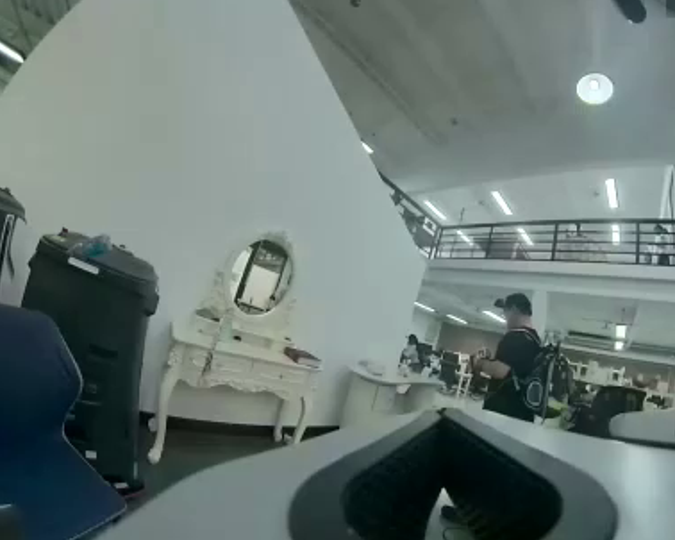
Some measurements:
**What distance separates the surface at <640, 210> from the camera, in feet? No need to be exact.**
About 11 feet

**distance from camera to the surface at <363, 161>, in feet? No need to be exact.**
About 8 feet

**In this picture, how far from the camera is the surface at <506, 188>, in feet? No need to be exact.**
About 17 feet

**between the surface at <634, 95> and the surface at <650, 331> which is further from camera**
The surface at <650, 331>

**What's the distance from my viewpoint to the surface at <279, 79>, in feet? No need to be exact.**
About 7 feet

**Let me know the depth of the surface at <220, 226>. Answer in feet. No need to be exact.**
About 6 feet

